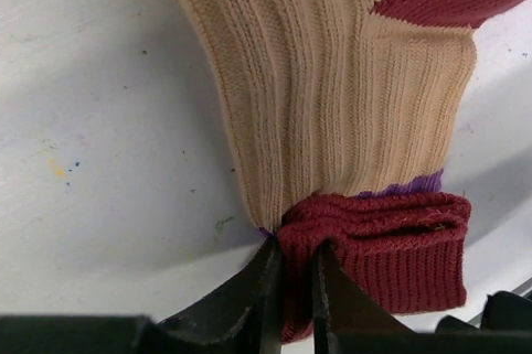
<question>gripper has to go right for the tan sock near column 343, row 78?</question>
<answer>Yes</answer>
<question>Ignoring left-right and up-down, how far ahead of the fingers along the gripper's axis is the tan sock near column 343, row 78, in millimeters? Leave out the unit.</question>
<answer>13</answer>
